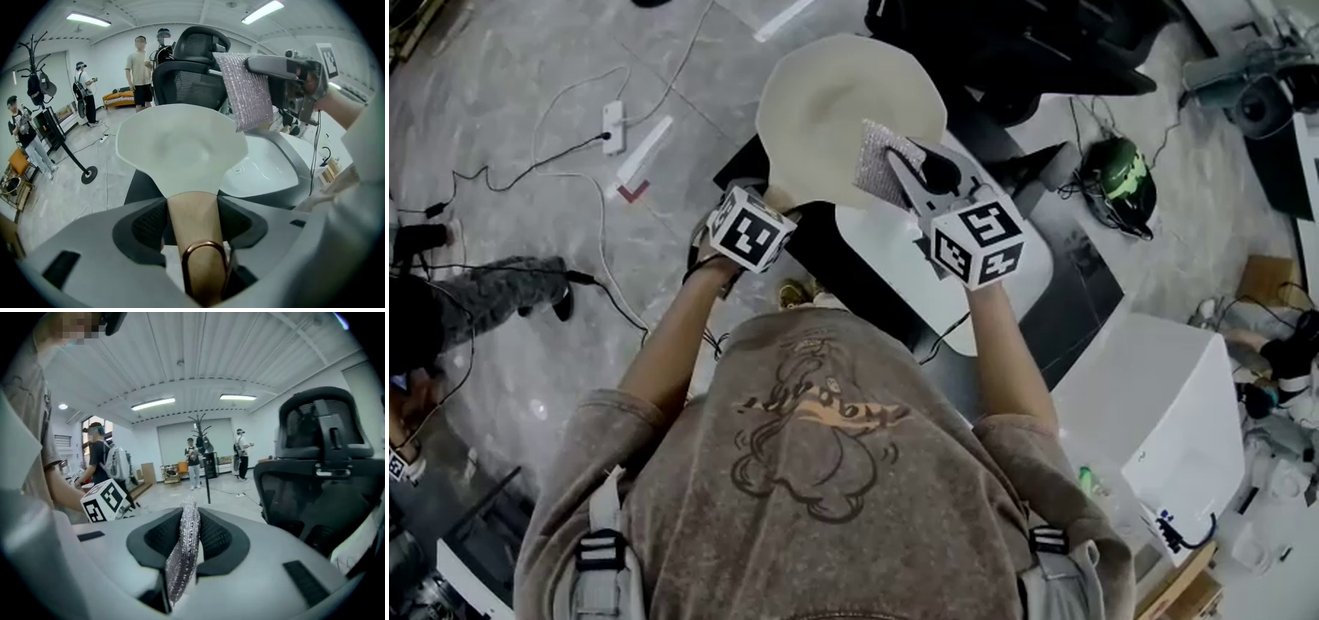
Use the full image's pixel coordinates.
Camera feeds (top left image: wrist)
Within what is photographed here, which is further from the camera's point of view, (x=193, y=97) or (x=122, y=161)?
(x=122, y=161)

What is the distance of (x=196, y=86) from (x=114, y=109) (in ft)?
11.857

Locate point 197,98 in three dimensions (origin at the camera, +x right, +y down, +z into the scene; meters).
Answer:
(0.032, -0.313, 0.475)

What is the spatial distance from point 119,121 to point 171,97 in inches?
92.04

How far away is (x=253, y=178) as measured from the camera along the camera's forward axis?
250 mm

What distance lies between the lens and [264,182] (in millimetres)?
239

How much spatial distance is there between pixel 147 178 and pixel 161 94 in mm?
364

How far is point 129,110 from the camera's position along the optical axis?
236.6 cm

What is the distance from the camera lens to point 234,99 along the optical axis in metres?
0.118

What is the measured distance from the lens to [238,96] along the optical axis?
11.5 cm

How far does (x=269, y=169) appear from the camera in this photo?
28.4 cm

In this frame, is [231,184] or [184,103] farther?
[184,103]

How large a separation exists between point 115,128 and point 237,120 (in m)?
2.462

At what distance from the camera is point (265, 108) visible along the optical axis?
4.77 inches

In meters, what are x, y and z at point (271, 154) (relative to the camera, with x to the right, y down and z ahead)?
(0.372, 0.008, 0.348)

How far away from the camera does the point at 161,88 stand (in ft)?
1.102

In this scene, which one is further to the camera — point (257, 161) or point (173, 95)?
point (173, 95)

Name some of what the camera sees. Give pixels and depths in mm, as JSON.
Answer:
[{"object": "scrubber", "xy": [245, 90], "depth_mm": 110}]
